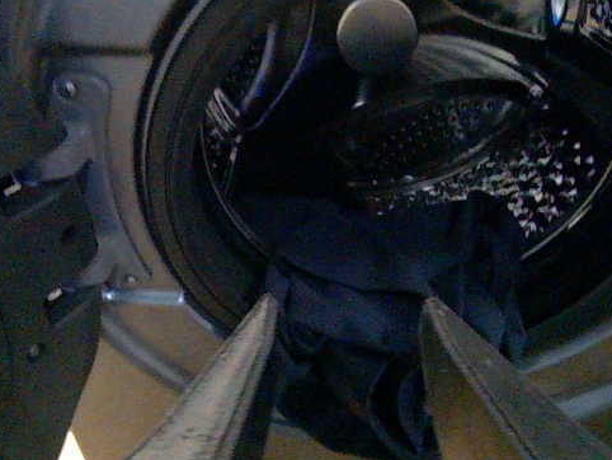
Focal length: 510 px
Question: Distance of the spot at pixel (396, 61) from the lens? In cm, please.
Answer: It's 73.6 cm away.

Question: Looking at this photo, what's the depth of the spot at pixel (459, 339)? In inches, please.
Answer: About 3.3 in.

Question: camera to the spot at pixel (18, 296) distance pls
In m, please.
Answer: That's 0.276 m.

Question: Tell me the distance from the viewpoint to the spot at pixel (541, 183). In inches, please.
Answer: Around 26.0 in.

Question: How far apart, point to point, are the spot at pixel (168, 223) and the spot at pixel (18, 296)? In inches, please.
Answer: 4.1 in or so.

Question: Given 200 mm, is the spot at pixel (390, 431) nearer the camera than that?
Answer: No

